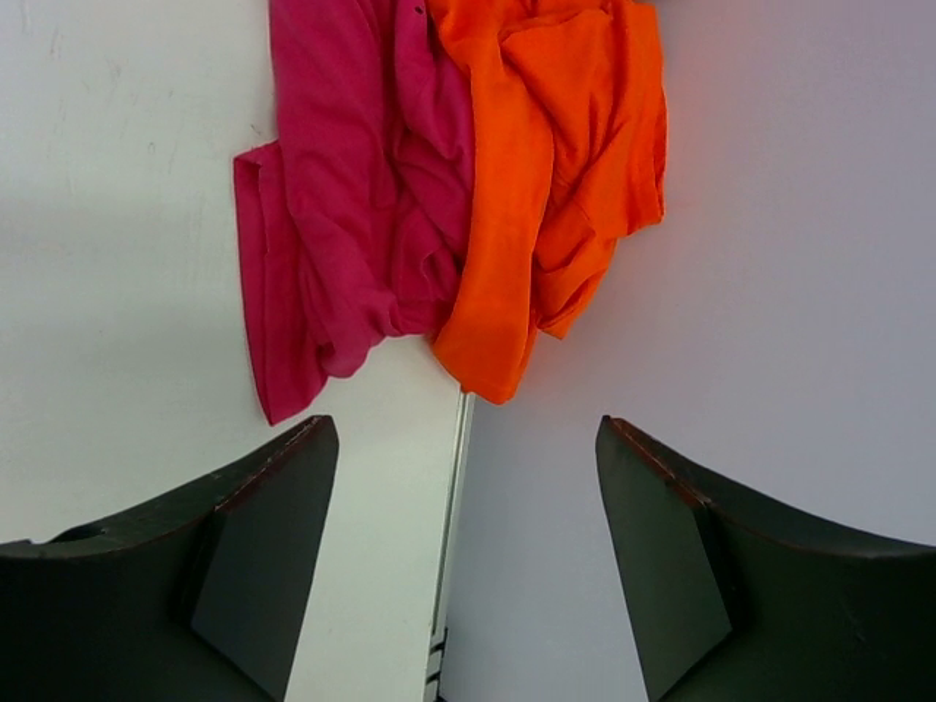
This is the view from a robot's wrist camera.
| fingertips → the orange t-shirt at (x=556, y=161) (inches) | 10 |
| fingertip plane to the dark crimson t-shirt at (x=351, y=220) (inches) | 7 |
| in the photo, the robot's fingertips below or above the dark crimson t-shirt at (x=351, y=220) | below |
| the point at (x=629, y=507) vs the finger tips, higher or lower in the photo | lower |
